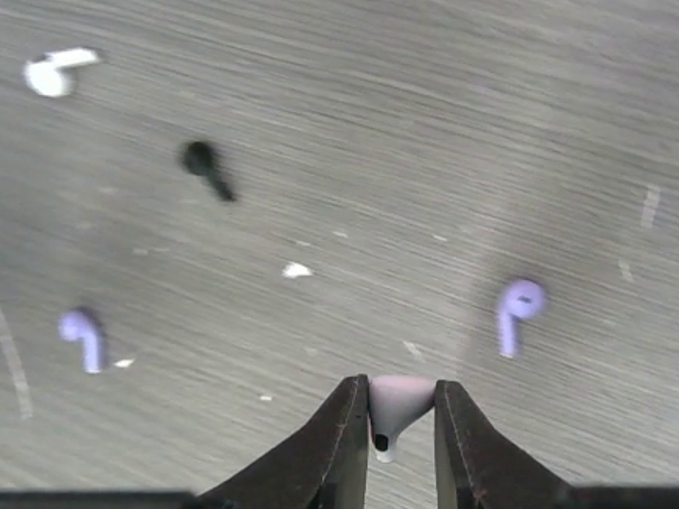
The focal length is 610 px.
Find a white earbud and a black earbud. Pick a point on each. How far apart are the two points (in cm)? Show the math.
White earbud: at (47, 75), depth ≈ 28.8 cm
Black earbud: at (198, 157), depth ≈ 27.3 cm
Offset across the image ≈ 8.9 cm
Depth offset = 28.8 - 27.3 = 1.5 cm
Distance = √(offset across the image² + depth offset²) = √(8.9² + 1.5²) = 9.0 cm
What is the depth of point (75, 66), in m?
0.292
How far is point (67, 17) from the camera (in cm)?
29.0
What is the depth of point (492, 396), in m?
0.266
